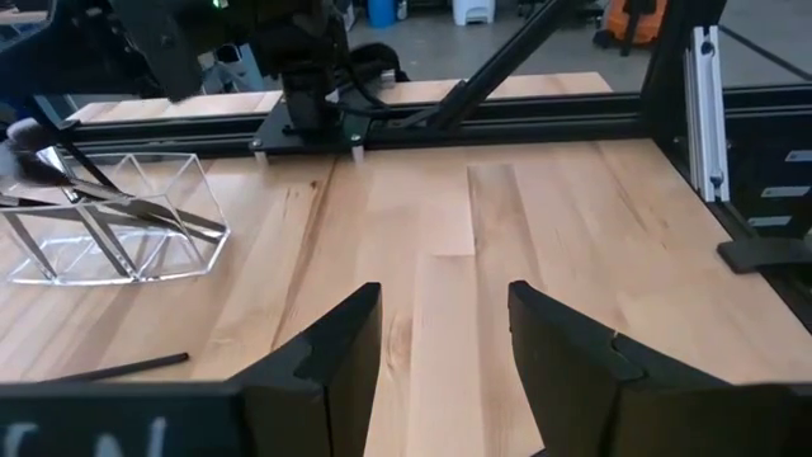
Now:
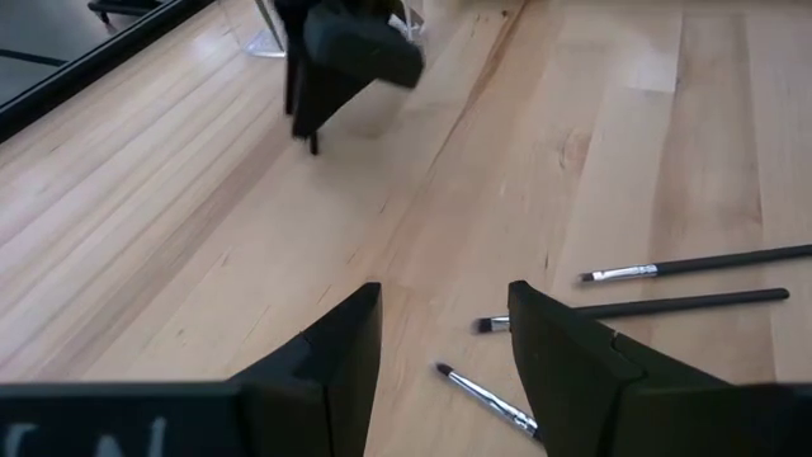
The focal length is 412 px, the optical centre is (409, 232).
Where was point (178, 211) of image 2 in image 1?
out of view
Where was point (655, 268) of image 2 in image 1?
out of view
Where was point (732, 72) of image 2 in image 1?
[515, 225]
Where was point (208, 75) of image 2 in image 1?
out of view
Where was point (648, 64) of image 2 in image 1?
[449, 225]
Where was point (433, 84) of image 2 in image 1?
[248, 285]
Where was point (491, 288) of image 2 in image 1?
out of view
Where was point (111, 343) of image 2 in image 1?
out of view
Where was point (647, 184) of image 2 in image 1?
[471, 371]
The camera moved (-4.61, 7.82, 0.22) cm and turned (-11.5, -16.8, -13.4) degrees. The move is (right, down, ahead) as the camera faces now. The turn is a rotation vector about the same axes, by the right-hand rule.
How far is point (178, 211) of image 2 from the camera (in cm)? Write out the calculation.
In image 1: out of view, so can't triangulate
Depth by eye ~ 28.0 cm
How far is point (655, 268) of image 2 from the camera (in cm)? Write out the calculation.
In image 1: out of view, so can't triangulate
Depth by eye ~ 20.3 cm
